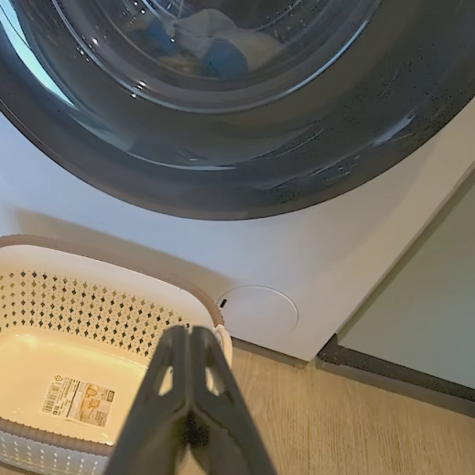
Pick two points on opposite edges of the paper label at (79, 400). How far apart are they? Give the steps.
True size ~ 8.1 cm
Opposite edges: (47, 392), (111, 408)
Apparent size = sqrt((111 - 47)**2 + (408 - 392)**2) = 66 px
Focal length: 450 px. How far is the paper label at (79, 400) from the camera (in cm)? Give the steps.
Depth = focal length * true size / apparent size = 450 * 8.1 / 66 = 55.2 cm
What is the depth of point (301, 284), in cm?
56.2
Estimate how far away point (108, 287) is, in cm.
56.3
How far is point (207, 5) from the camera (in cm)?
38.9
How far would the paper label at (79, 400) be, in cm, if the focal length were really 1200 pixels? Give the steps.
Depth = focal length * true size / apparent size = 1200 * 8.1 / 66 = 147.3 cm
